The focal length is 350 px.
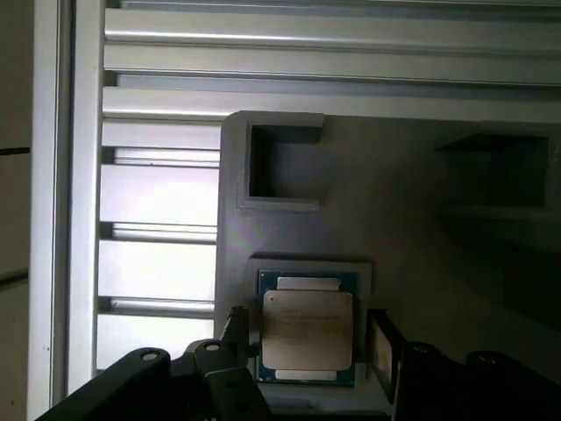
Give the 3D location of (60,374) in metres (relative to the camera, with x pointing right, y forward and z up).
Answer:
(-0.120, 0.186, -0.087)

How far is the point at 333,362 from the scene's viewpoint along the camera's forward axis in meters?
0.160

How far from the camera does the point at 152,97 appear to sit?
17.8cm

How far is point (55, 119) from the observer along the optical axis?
17.8cm

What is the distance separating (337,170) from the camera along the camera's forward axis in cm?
17.1

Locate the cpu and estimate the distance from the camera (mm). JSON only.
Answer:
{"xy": [308, 325], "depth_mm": 159}

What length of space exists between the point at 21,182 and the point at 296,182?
1.144 m

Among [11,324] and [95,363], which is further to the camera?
[11,324]

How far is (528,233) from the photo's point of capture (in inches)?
6.76

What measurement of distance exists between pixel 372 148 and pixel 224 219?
0.081 m

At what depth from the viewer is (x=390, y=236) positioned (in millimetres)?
172

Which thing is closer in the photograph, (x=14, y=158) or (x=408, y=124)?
(x=408, y=124)

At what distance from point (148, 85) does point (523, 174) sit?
0.183m

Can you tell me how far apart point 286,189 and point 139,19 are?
0.115 m

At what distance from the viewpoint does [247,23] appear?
0.176 meters

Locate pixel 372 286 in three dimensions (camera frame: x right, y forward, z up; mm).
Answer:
(46, 173, -36)

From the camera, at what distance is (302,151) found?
0.172 metres

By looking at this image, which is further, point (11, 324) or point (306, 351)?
point (11, 324)
